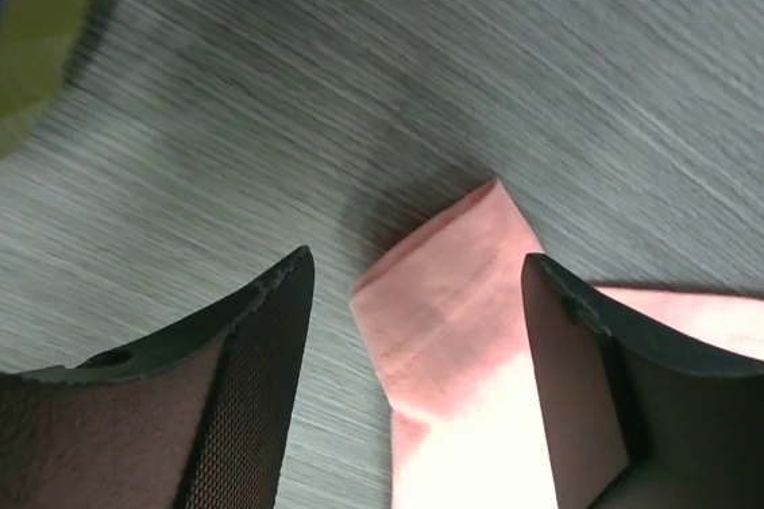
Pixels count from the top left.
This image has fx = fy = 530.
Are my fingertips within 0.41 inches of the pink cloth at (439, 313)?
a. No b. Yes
a
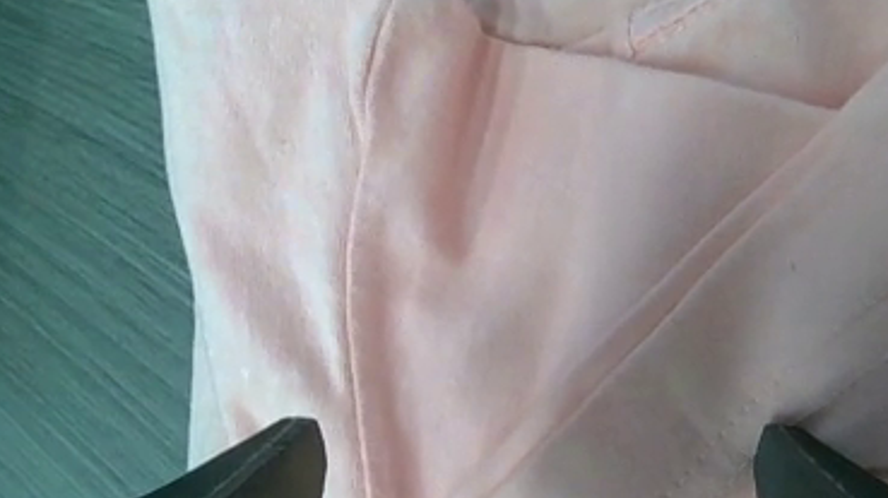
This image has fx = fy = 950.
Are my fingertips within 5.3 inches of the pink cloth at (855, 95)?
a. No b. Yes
b
